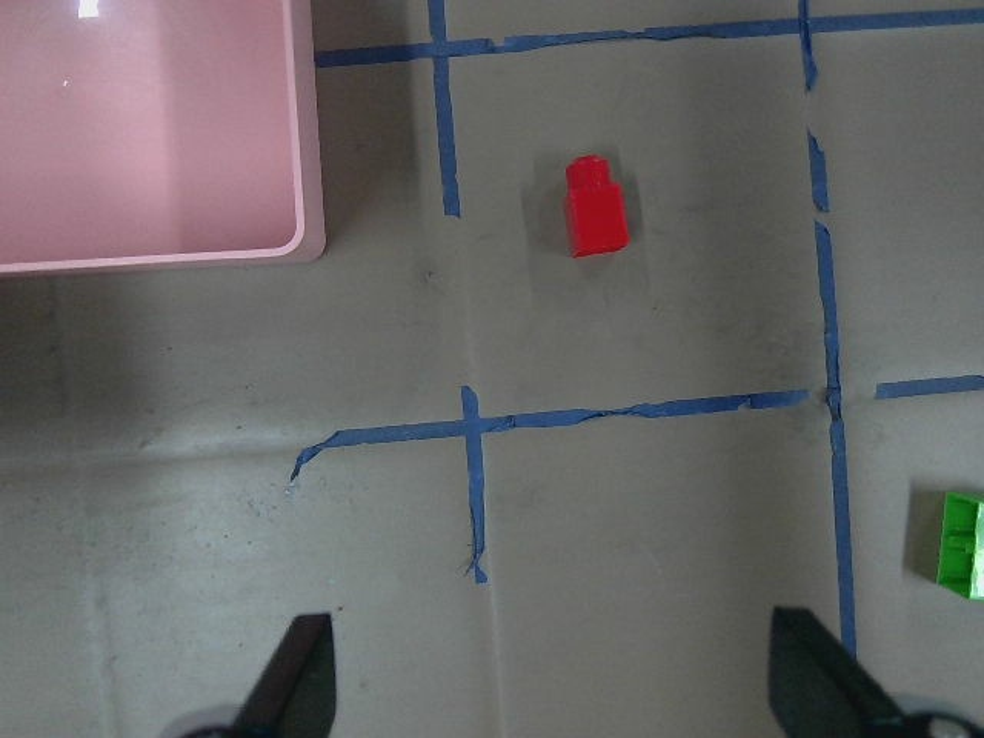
Horizontally, the red block is offset from the gripper to the right.
Along where the gripper points, the separation between its tips and the red block is 11.1 inches.
In the gripper's frame, the red block sits relative to its pointing line, up or down, at 4.8 inches up.
